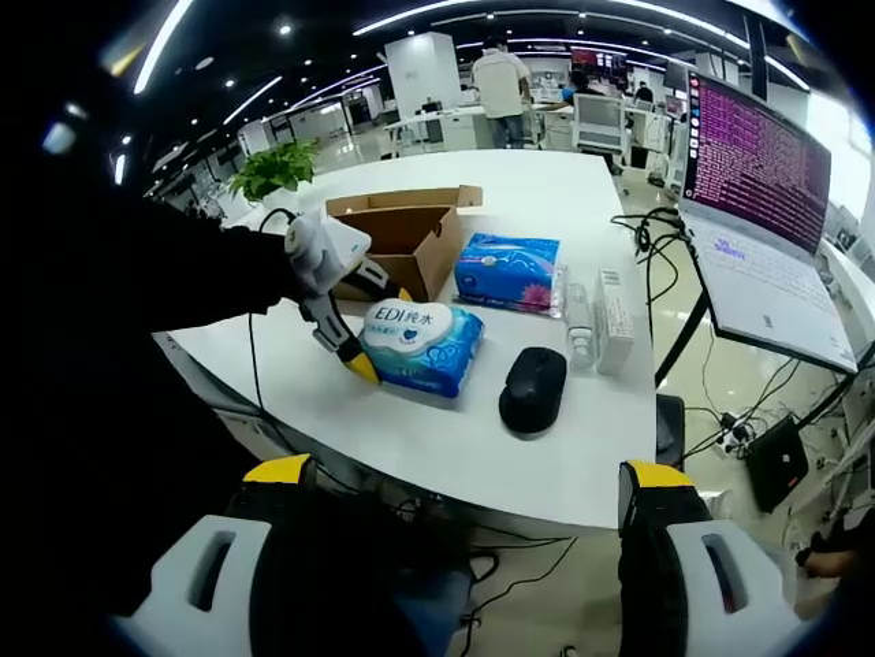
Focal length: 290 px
Prompt: Scanning the photo from top to bottom, do you reach the plant after the black mouse?
(a) no
(b) yes
Response: (a)

Prompt: If a robot wrongly reported which side of the black mouse the plant is on, what did it report, right or left?
(a) right
(b) left
Response: (a)

Prompt: Which side of the plant is the black mouse not on, left or right?
(a) right
(b) left
Response: (b)

Prompt: Which wording, farther from or closer to, turns 'the black mouse is ___ the lens than the plant' into an incorrect statement?
(a) closer to
(b) farther from
Response: (b)

Prompt: If this photo were rotated 180 degrees, which would then sit nearer the bottom edge, the plant or the black mouse?
(a) the plant
(b) the black mouse
Response: (a)

